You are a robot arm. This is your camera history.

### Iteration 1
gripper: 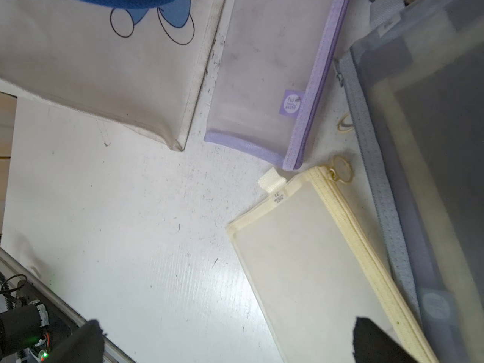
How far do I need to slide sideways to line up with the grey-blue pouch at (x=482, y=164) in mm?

143 mm to the right


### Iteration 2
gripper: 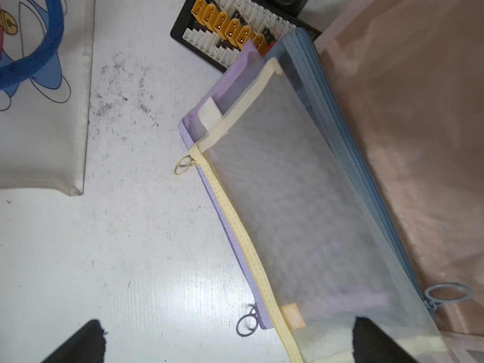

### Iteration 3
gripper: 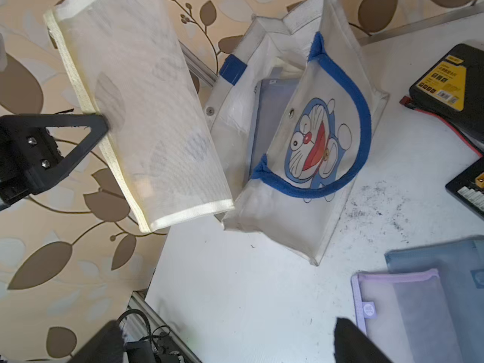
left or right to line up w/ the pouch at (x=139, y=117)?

left

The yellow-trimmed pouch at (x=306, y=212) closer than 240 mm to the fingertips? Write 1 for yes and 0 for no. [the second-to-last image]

1


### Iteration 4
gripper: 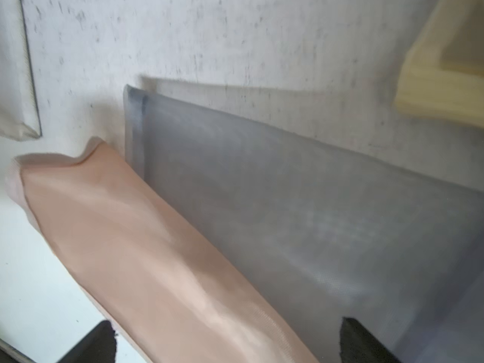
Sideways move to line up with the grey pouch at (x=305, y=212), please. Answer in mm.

38 mm to the right


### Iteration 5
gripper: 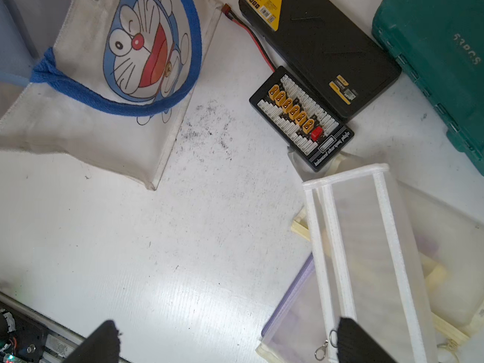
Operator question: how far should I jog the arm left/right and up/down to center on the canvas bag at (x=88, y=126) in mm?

158 mm to the left; 19 mm up

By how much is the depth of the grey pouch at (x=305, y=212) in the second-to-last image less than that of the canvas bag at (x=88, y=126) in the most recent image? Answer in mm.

178 mm

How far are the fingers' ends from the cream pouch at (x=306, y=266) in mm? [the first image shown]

151 mm

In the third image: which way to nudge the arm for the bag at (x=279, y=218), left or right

right

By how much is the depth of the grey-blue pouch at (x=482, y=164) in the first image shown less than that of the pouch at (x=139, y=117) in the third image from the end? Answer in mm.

123 mm

